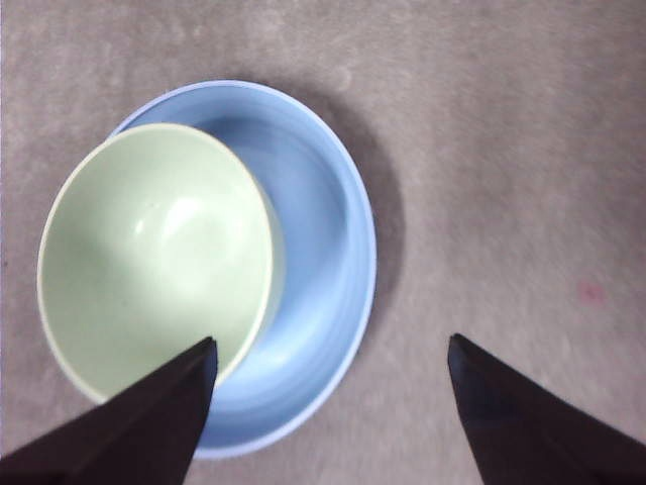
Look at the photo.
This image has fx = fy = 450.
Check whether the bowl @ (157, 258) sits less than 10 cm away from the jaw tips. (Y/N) N
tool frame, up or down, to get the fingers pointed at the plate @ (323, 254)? down
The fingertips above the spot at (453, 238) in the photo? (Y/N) N
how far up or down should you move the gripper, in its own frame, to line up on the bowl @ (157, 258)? 4.1 cm down
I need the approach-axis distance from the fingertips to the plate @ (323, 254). 12.6 cm
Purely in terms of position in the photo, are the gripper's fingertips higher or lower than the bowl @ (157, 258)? lower
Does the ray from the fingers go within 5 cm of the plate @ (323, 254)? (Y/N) Y
